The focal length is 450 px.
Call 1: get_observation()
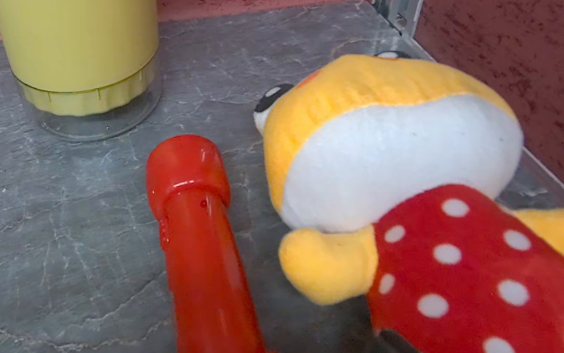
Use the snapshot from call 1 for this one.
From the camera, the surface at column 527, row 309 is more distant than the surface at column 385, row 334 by 7.6 centimetres.
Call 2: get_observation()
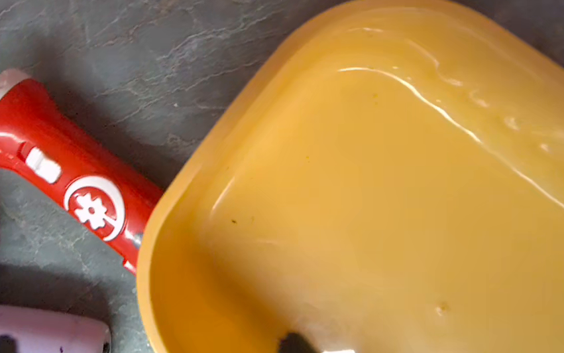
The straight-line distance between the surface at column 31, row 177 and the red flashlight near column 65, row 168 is 1.9 centimetres.
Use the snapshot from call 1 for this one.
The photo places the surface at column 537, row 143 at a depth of 41.1 centimetres.
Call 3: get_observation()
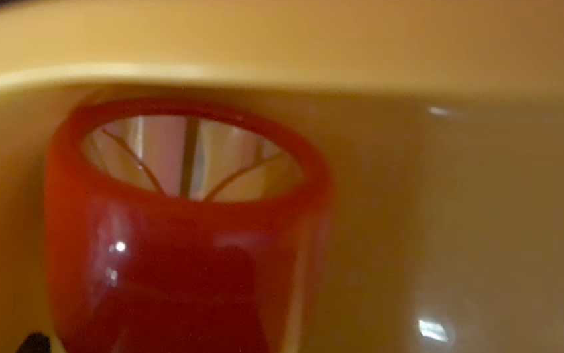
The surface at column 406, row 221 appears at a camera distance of 9.8 centimetres.
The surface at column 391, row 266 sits 10.1 centimetres from the camera.
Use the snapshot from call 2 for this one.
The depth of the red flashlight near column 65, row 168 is 19.8 centimetres.
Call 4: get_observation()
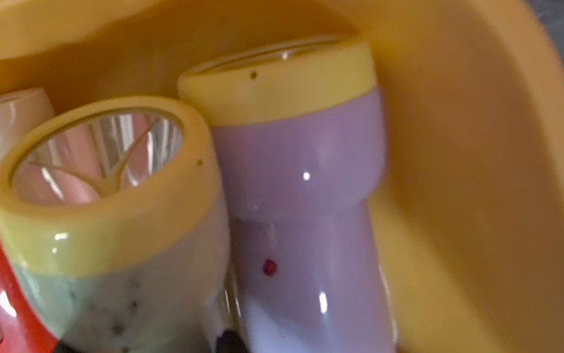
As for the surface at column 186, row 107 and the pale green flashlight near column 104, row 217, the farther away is the surface at column 186, row 107.
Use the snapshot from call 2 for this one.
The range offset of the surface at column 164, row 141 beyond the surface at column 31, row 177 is 3.6 centimetres.
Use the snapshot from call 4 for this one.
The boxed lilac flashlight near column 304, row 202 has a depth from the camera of 10.3 centimetres.
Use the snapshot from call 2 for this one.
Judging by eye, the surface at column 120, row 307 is 24.2 centimetres from the camera.
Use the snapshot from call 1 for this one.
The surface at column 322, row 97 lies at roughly 22.5 centimetres from the camera.
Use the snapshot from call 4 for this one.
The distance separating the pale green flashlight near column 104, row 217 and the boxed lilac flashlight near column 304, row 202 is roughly 4.7 centimetres.
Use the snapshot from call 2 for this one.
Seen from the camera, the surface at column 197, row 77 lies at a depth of 23.1 centimetres.
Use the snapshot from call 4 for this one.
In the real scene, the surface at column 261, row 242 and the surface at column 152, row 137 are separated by 3.5 centimetres, point to point.
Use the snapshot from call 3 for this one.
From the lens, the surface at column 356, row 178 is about 9.5 centimetres away.
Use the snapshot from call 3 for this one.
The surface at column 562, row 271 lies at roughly 10.1 centimetres from the camera.
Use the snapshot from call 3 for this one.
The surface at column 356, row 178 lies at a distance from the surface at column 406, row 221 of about 1.2 centimetres.
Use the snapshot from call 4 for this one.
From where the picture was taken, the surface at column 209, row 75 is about 9.4 centimetres away.
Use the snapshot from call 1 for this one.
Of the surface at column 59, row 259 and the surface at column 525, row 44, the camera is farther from the surface at column 525, row 44.
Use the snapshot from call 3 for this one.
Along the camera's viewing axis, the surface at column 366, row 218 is 9.8 centimetres out.
